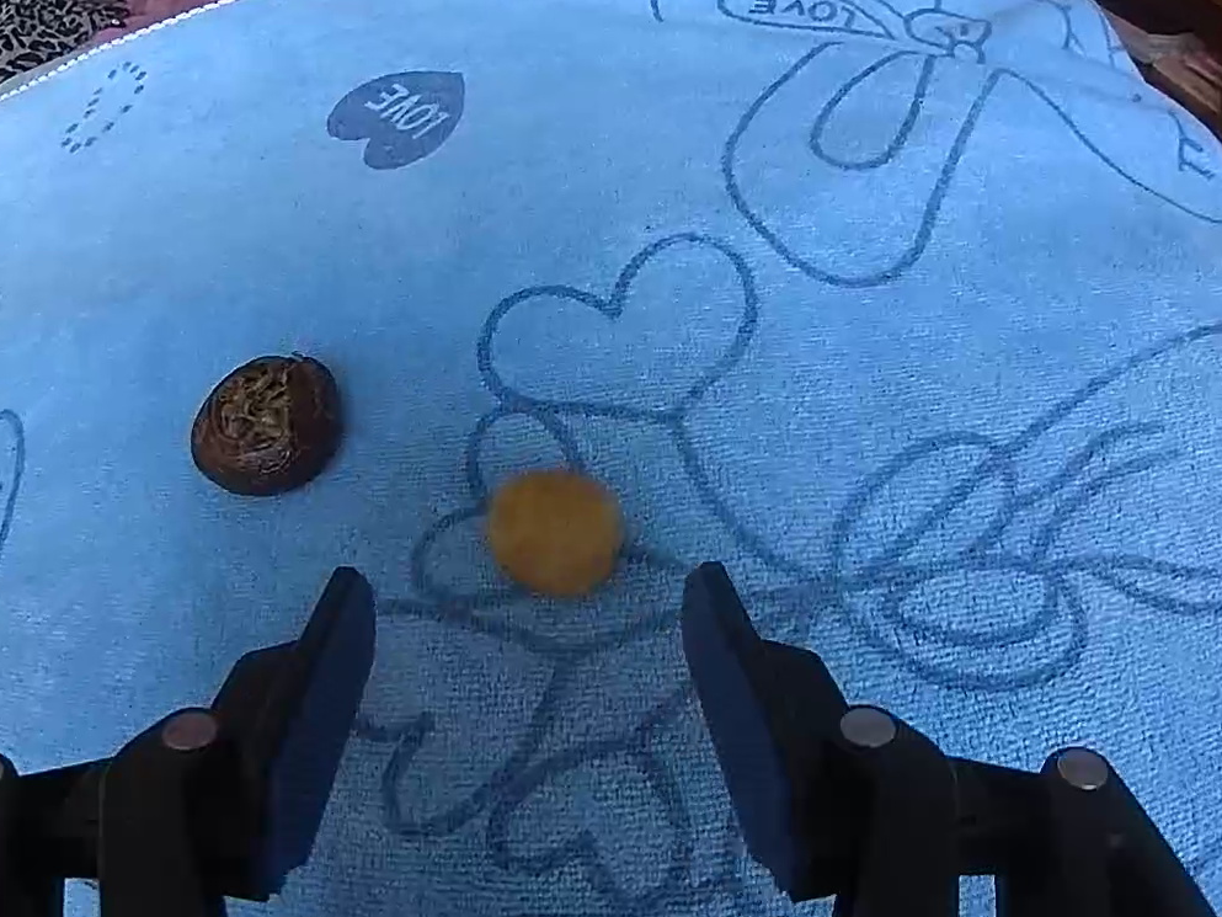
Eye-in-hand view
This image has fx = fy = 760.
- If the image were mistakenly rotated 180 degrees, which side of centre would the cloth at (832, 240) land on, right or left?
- Left
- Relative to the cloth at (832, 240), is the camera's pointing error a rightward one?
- No
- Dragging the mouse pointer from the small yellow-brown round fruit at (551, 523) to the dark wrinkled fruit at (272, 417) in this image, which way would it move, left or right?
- Left
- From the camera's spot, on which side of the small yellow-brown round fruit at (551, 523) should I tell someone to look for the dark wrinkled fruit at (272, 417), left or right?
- Left
